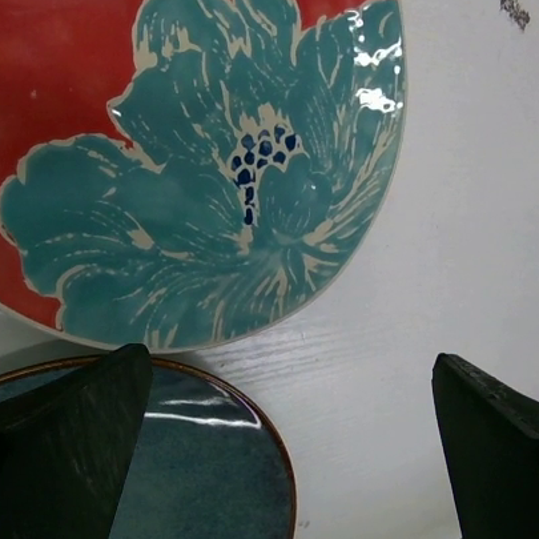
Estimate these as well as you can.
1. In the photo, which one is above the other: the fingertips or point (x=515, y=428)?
The fingertips appear above point (x=515, y=428) in the photo.
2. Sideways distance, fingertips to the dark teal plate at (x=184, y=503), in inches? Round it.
2 inches to the left, approximately.
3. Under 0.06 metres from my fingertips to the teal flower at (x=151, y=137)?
no
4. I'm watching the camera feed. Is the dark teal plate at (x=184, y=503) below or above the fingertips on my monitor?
The dark teal plate at (x=184, y=503) appears below the fingertips in the shot.
